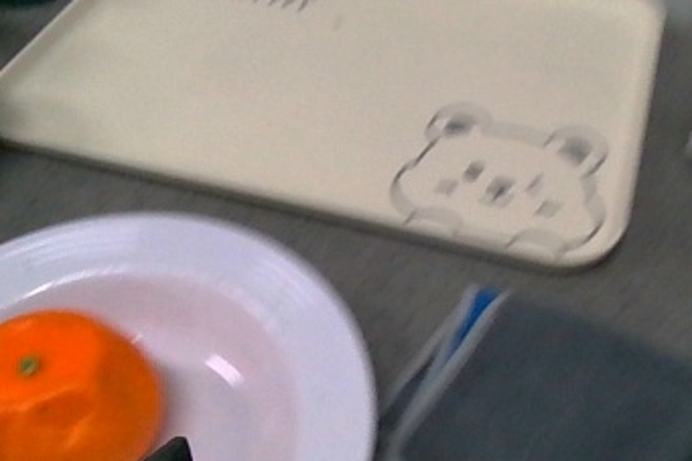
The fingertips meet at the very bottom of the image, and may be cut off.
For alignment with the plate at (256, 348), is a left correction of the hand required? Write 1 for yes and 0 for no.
1
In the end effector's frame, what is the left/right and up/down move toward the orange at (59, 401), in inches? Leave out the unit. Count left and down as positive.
+5.8, +4.5
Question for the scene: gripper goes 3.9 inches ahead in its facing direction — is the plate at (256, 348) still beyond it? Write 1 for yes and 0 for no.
1
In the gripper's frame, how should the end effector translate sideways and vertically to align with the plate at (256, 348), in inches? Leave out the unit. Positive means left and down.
+3.7, +5.5
